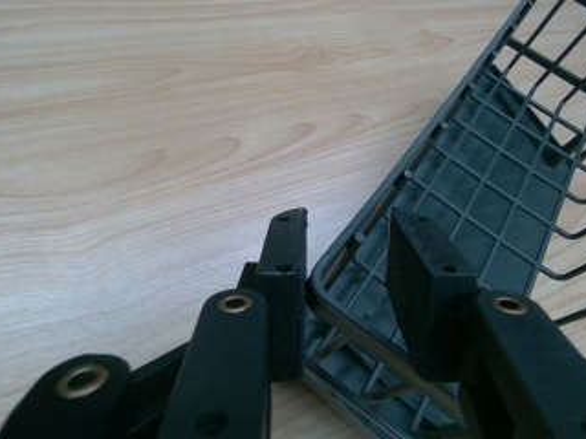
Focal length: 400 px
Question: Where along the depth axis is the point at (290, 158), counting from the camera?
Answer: approximately 9.4 in

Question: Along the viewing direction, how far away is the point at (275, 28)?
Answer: approximately 11.6 in

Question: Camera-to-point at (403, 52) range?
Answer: approximately 12.3 in

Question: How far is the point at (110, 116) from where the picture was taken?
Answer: approximately 9.0 in

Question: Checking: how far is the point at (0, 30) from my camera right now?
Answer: approximately 9.6 in

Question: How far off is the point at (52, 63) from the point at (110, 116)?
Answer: approximately 2.1 in

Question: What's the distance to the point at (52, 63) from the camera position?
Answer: approximately 9.4 in

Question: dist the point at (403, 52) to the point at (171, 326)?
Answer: approximately 10.5 in

